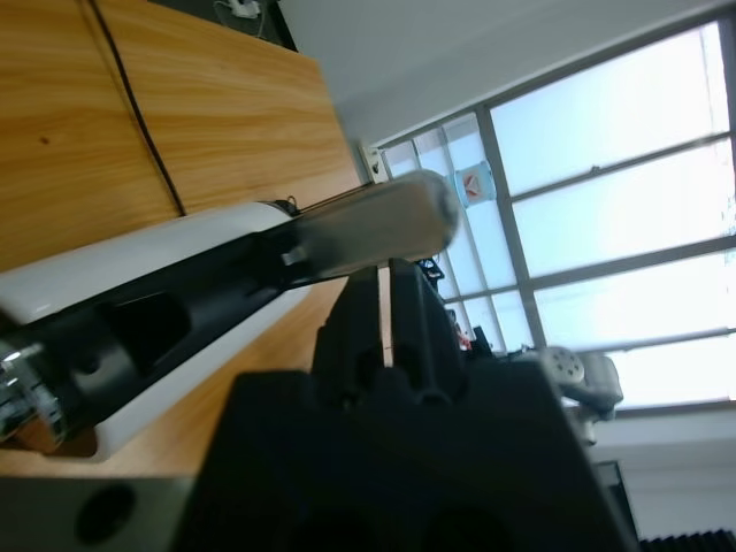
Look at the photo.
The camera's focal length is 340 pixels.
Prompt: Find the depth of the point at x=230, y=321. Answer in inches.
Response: 8.2in.

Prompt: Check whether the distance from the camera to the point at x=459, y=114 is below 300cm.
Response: Yep.

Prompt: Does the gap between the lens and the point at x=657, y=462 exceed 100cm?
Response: Yep.

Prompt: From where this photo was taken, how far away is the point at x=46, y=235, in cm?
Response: 31.2cm.

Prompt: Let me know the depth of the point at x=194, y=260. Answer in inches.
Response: 8.0in.

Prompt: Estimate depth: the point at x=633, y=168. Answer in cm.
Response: 209.6cm.

